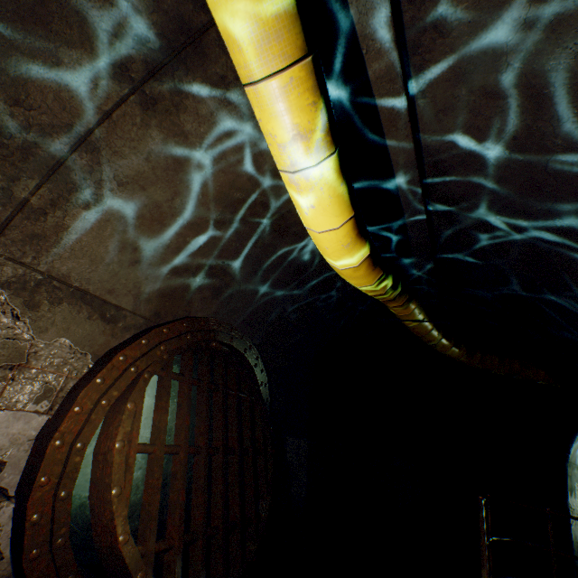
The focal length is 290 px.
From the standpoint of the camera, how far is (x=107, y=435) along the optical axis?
2.40 metres

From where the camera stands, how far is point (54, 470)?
226cm

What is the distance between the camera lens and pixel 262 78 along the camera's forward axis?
144cm

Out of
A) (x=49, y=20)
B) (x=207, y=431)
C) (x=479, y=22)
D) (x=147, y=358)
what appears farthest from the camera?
(x=207, y=431)

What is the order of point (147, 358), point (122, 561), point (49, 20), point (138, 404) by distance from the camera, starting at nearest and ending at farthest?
point (49, 20)
point (122, 561)
point (138, 404)
point (147, 358)

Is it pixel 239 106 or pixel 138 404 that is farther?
pixel 138 404

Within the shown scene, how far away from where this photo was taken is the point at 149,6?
5.83 feet

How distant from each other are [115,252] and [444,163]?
2.99 meters

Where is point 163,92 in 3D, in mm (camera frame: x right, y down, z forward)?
(-930, -1450, 2133)

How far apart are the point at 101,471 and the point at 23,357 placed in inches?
43.0

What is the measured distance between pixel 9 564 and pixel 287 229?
3.75m

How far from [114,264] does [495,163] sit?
10.8 feet

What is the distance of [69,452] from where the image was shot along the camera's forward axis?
2.33 m

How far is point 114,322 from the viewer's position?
2.82 m

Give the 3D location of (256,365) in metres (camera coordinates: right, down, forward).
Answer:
(-0.49, 1.14, 4.33)

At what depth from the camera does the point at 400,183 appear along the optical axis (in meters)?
2.61

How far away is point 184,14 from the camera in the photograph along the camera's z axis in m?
1.82

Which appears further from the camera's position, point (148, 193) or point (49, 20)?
point (148, 193)

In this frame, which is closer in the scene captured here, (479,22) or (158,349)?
(479,22)

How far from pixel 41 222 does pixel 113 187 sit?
583 mm

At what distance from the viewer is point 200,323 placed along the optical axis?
3533 mm

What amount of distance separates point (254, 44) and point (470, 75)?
4.44 feet

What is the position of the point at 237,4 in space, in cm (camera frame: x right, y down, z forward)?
(-23, -123, 125)
